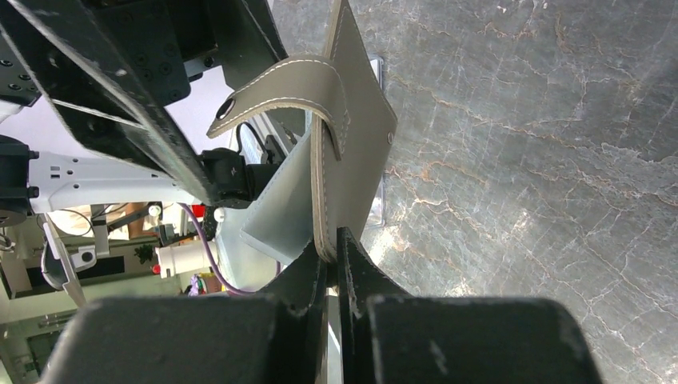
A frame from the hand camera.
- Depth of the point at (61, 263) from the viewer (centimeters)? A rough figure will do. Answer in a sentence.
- The estimated depth of the point at (61, 263) from the camera is 69 centimetres.
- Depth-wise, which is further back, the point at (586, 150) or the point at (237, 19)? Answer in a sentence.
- Of the point at (586, 150) and the point at (237, 19), the one sitting further away is the point at (586, 150).
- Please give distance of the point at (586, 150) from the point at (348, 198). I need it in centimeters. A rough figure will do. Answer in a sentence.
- Measured point to point, the point at (586, 150) and the point at (348, 198) are 18 centimetres apart.
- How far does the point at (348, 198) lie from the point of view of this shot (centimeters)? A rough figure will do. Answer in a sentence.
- Along the camera's viewing axis, the point at (348, 198) is 15 centimetres out.
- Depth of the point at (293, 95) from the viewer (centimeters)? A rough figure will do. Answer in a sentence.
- The point at (293, 95) lies at roughly 12 centimetres from the camera.
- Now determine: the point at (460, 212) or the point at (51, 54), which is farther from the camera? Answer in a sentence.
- Between the point at (460, 212) and the point at (51, 54), the more distant from the lens is the point at (460, 212).
